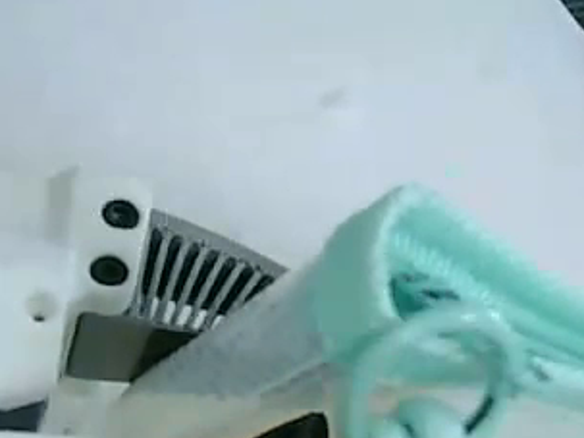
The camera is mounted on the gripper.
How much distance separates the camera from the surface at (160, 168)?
40.8 cm
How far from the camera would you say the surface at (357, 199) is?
42.8 cm
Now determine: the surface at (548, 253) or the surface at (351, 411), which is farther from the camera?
the surface at (548, 253)
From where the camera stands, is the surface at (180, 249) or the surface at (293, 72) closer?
the surface at (180, 249)
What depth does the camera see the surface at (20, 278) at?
12.9 cm
